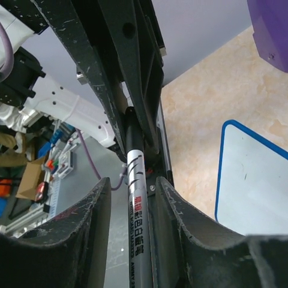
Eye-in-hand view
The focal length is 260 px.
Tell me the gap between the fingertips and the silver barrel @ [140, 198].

My estimate: 16mm.

